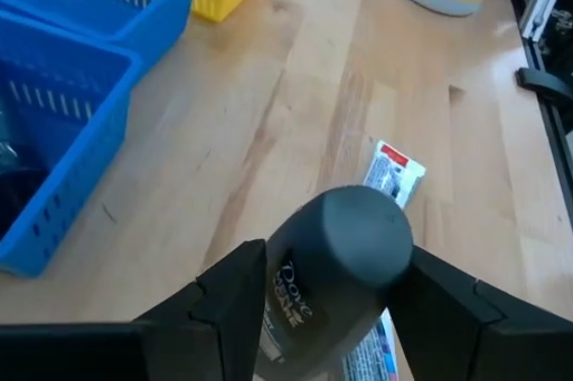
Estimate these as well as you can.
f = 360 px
Give the distance from the end effector fingertips to the thumb-sized dark bottle @ (340, 247). Use millimeters. No need to be exact.
Answer: 25 mm
